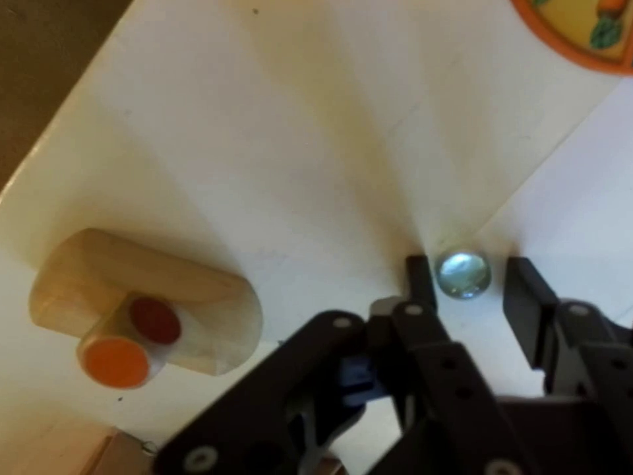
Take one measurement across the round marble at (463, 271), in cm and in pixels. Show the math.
Actual size ~ 1.7 cm
Endpoints: (463, 252), (463, 299)
Size in pixels = 299 - 252 = 47 px
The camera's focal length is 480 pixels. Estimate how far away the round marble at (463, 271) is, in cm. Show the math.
Distance from the camera = focal length * actual size / size in pixels = 480 * 1.7 / 47 = 17.4 cm
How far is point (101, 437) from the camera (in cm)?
19.2
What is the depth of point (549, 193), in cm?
15.9
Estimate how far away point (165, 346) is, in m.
0.131
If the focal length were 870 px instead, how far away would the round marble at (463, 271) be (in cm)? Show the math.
Distance from the camera = focal length * actual size / size in pixels = 870 * 1.7 / 47 = 31.5 cm
